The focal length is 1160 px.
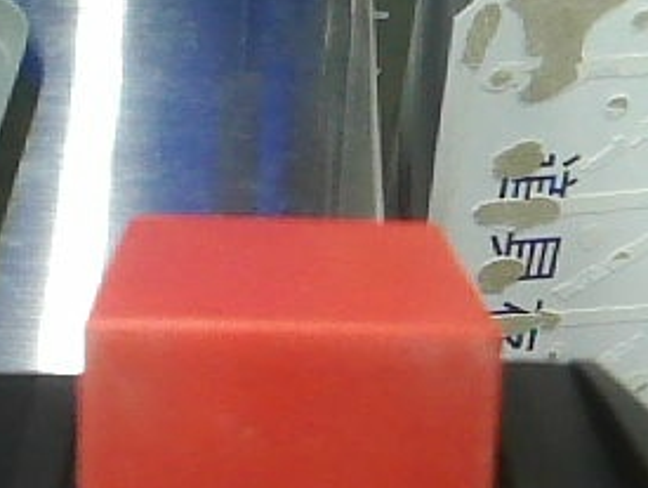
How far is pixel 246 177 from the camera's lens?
0.40m

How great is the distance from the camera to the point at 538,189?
970 mm

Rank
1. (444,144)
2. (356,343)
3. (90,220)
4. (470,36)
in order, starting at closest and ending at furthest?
(356,343) → (90,220) → (470,36) → (444,144)

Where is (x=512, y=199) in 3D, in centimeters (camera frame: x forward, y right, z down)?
(97.5, 15.6, -3.8)

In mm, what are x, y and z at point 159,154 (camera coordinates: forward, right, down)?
(407, -58, -31)

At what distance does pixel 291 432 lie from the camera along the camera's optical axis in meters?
0.09

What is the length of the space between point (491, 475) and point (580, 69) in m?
0.83

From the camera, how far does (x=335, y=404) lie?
0.302 feet

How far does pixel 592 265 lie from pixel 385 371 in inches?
38.51

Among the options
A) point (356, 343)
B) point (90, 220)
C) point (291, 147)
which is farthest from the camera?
point (291, 147)

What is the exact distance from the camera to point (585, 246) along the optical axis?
102.4cm

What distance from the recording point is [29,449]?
0.10 metres

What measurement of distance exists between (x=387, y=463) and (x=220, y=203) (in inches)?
11.86

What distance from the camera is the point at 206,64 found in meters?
0.44

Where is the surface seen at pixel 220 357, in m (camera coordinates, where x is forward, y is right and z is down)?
(0.090, -0.008, 0.009)

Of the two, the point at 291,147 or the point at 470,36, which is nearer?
the point at 291,147

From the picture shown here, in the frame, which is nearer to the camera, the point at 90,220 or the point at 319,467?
the point at 319,467

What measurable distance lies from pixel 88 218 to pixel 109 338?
30.1cm

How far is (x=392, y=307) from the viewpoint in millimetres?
96

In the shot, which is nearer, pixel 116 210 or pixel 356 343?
pixel 356 343

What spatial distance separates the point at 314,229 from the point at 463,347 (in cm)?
3.3

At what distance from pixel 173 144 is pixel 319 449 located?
12.85 inches

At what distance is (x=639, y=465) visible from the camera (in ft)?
0.31
